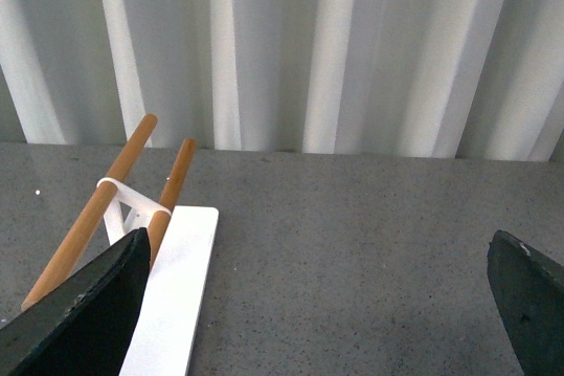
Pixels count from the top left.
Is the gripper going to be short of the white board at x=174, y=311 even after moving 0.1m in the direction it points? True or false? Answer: true
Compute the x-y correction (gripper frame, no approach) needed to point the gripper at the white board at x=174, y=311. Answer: left: 0.105m, down: 0.250m
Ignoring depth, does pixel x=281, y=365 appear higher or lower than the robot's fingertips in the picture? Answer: lower
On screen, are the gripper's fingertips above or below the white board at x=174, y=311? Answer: above
